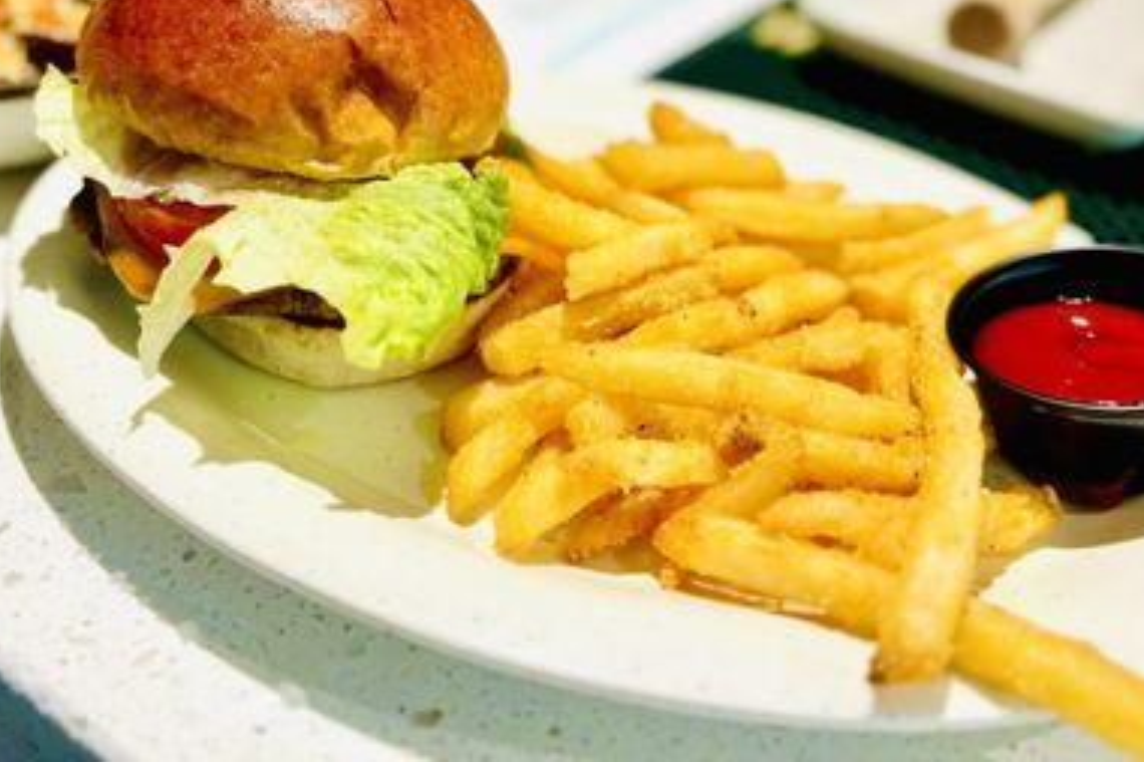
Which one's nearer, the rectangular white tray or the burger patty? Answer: the burger patty
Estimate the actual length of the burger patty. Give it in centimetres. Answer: 10.5 cm
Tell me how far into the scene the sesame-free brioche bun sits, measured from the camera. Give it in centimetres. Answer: 59.3 cm
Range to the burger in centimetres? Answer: 59.6 cm
